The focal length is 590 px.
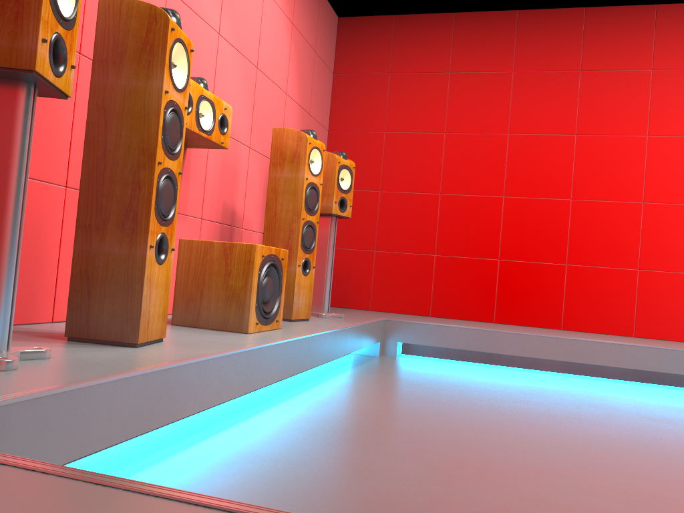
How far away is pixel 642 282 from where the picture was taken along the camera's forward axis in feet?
14.3

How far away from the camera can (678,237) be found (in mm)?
4317

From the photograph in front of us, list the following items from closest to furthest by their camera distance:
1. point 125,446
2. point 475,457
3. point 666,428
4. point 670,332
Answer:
point 125,446, point 475,457, point 666,428, point 670,332

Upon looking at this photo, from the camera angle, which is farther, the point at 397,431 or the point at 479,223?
the point at 479,223

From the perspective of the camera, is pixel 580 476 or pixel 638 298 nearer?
pixel 580 476

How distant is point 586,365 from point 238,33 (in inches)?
118

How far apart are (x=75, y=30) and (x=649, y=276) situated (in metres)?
4.17

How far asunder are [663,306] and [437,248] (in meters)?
1.69

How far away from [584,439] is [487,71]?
3410mm

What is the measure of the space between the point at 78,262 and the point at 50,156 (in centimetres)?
56

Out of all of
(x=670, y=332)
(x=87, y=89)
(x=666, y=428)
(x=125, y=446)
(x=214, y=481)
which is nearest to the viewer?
(x=214, y=481)

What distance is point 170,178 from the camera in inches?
73.4

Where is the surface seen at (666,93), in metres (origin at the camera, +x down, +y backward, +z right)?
(-1.21, -4.39, 2.41)

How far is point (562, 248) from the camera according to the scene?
14.9ft

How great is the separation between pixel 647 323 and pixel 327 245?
2470mm

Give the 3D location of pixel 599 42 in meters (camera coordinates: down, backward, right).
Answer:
(-1.64, -4.54, 1.97)

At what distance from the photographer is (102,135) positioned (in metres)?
1.77

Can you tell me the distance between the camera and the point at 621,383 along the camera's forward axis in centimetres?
365

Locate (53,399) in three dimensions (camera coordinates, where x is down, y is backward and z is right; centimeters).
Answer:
(27, -111, -54)

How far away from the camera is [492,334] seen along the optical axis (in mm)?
3860

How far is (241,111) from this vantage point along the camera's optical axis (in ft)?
11.5

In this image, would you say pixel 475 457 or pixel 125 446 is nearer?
pixel 125 446

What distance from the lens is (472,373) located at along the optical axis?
3539mm
